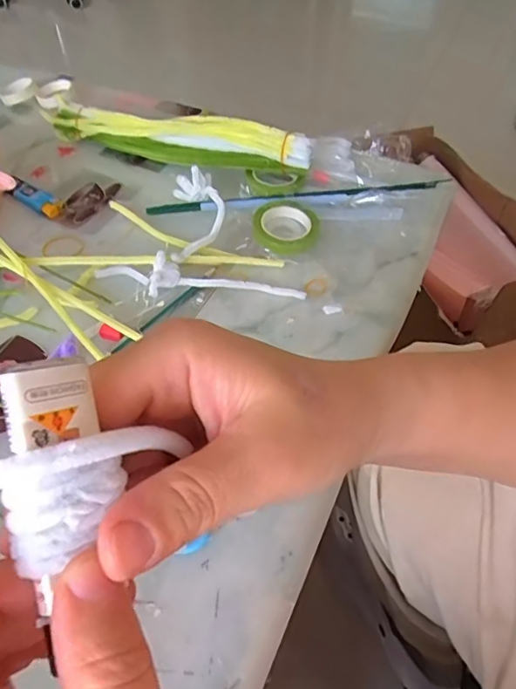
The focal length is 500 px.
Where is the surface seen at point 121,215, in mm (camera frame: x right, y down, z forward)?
(-140, -132, 516)

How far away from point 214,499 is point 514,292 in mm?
618

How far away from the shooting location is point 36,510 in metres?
0.124

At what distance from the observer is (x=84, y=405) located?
0.450 ft

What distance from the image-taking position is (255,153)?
0.523 m

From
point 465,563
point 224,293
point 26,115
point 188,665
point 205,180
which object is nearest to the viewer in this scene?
point 188,665

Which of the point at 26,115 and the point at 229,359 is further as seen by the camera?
the point at 26,115

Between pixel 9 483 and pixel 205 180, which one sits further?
pixel 205 180

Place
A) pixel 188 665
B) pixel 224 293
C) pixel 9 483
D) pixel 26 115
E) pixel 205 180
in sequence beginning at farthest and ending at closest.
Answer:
pixel 26 115 → pixel 205 180 → pixel 224 293 → pixel 188 665 → pixel 9 483

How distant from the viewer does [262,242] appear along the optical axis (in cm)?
47.5

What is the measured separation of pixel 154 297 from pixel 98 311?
0.050 meters

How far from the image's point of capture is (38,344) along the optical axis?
0.415 m

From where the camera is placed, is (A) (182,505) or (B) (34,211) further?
(B) (34,211)

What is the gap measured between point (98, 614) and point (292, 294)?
0.353 m

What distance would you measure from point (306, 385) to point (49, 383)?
0.078 metres

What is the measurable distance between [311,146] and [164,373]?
416 mm

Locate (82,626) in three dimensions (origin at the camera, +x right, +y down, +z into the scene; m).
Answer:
(-0.040, 0.065, 0.116)

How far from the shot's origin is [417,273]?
0.486 metres

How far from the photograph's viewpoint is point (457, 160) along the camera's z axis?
0.809 metres

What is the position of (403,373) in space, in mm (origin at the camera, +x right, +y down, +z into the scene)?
(56, 11, 195)

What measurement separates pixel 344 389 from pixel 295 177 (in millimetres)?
418

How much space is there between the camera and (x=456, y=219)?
0.787 m

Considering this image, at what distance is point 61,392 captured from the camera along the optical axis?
13.3 centimetres
